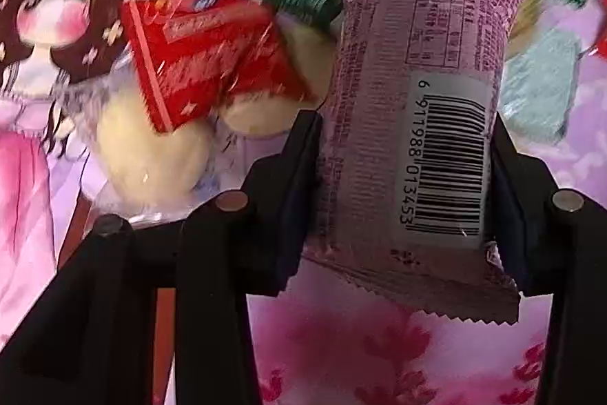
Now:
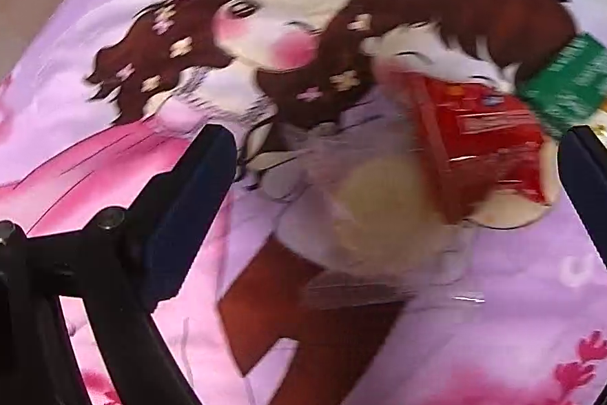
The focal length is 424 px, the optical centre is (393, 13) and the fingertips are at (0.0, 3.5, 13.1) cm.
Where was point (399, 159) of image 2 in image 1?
[130, 85]
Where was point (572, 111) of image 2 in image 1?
out of view
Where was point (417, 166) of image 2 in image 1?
[140, 90]
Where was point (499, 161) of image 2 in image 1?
[211, 61]
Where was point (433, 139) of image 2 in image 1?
[145, 58]
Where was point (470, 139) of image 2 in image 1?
[176, 46]
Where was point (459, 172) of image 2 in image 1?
[165, 82]
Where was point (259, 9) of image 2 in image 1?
out of view
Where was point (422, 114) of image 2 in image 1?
[138, 37]
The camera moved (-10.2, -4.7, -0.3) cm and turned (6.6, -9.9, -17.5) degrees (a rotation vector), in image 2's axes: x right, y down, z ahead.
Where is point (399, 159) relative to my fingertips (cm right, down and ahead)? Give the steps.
Match in image 1: (130, 85)
Lens distortion: too large to triangulate
Depth by eye: about 18.7 cm
Right of the camera: about 0.2 cm
Down from the camera: about 6.7 cm
From the fingertips = (right, down, depth) - fingertips = (0.2, 6.7, 18.7) - (0.0, 3.5, 13.1) = (0.2, 3.2, 5.6) cm
Between the fingers? no
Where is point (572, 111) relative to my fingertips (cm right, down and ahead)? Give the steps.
Match in image 1: out of view, so can't triangulate
Depth by eye: about 21.7 cm
Right of the camera: about 10.0 cm
Down from the camera: about 5.4 cm
From the fingertips = (right, down, depth) - fingertips = (10.0, 5.4, 21.7) - (0.0, 3.5, 13.1) = (10.0, 1.9, 8.6) cm
Between the fingers? no
